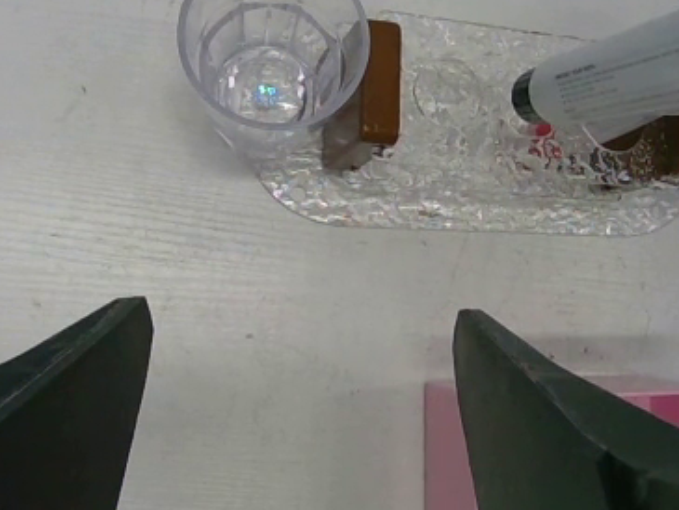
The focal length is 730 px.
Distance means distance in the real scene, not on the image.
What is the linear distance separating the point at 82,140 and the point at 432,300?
0.696 feet

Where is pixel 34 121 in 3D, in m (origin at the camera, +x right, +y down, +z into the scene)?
(-0.160, -0.070, 0.377)

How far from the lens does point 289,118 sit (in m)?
0.408

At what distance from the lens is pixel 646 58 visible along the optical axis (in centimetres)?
26.7

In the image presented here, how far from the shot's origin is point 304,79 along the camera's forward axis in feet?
1.347

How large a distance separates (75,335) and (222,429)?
0.281 m

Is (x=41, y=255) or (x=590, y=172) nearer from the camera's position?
(x=41, y=255)

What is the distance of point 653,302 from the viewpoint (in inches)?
18.07

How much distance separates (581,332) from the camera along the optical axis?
445 millimetres

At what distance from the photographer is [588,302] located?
44.8cm

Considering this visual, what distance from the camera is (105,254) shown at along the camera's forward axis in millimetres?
381

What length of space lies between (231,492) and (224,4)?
0.248 m

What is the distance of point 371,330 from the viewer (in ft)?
1.356

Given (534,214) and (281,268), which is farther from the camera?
(534,214)

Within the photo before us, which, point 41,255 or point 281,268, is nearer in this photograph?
point 41,255

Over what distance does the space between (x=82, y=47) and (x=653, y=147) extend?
0.309 m

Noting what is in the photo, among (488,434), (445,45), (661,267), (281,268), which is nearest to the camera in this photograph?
(488,434)

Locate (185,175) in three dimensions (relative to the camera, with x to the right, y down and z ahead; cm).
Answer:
(-8.4, -4.3, 39.4)

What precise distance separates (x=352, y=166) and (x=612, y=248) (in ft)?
0.581

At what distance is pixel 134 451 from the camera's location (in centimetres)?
37.8

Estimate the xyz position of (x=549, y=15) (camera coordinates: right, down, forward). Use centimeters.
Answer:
(13.2, -15.0, 45.6)

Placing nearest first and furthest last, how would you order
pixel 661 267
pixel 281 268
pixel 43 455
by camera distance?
1. pixel 43 455
2. pixel 281 268
3. pixel 661 267

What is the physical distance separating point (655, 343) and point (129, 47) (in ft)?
1.176
